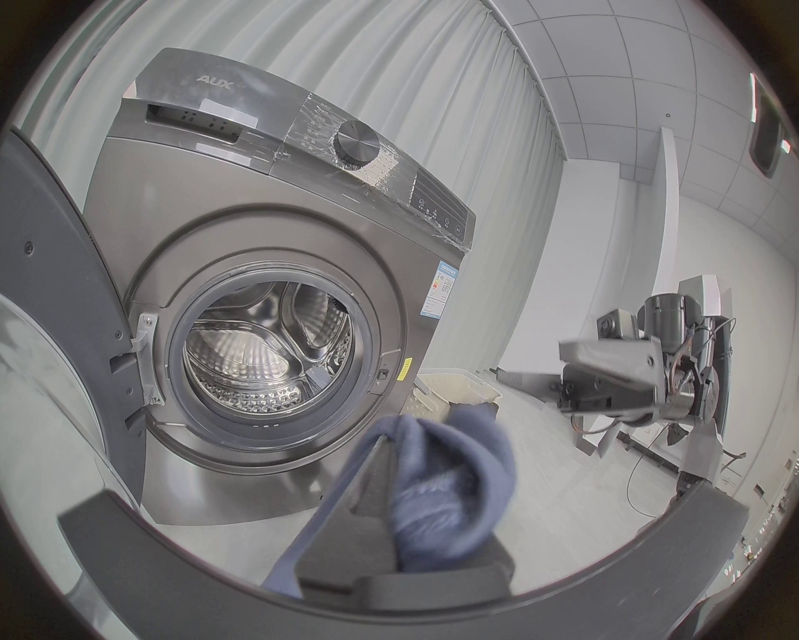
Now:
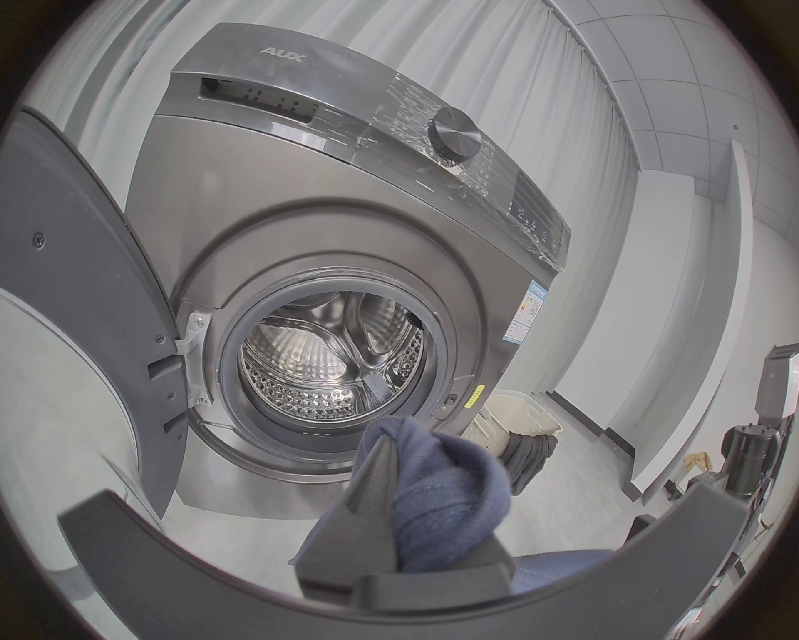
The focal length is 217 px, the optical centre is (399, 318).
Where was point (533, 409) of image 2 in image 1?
[473, 382]
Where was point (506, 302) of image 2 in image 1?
[418, 281]
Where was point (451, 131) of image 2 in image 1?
[354, 141]
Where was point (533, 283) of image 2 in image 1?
[442, 263]
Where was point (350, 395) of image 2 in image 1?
[295, 390]
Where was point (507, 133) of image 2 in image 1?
[430, 132]
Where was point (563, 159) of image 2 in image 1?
[486, 153]
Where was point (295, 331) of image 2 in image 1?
[235, 334]
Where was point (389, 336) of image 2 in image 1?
[326, 330]
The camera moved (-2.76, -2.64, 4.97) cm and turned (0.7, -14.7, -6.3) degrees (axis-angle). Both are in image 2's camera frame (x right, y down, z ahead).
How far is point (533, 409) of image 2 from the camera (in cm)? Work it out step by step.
Match in image 1: (473, 382)
Lens distortion: too large to triangulate
Depth ≈ 80.2 cm
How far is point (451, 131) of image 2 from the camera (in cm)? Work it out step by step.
Match in image 1: (354, 141)
Lens distortion: too large to triangulate
Depth ≈ 17.0 cm
